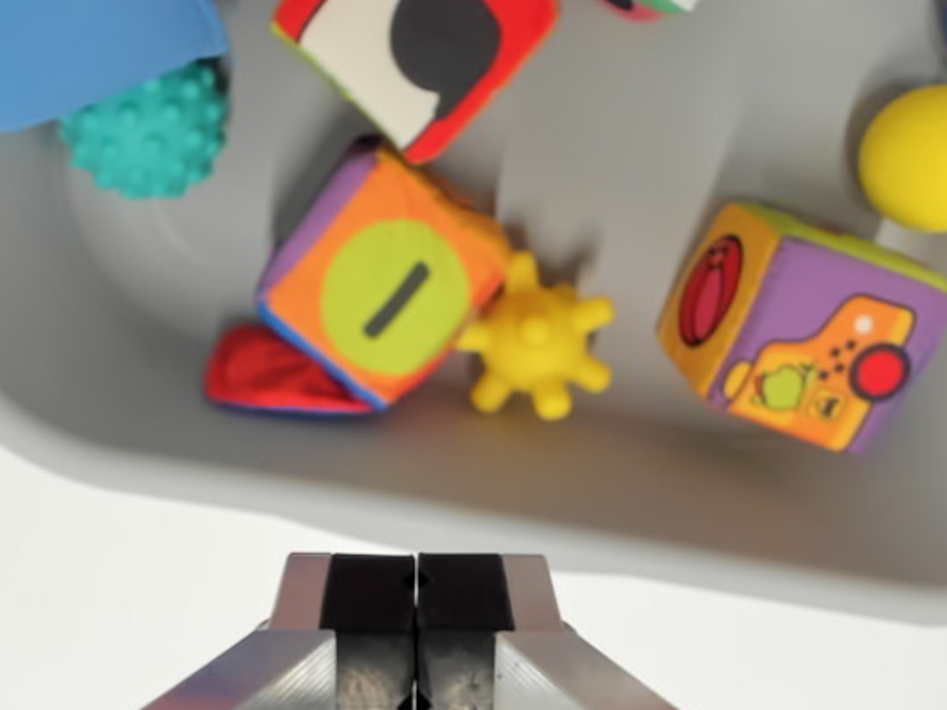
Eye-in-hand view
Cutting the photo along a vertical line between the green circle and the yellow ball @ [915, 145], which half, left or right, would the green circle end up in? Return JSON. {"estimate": "left"}
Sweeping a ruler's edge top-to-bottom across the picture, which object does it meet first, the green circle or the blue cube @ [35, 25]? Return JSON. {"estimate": "the blue cube"}
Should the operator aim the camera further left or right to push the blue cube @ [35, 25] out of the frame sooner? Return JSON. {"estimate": "right"}
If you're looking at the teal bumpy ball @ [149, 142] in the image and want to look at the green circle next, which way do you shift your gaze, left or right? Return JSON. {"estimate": "right"}
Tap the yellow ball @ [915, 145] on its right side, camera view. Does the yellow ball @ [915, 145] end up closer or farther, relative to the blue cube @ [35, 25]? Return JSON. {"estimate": "closer"}
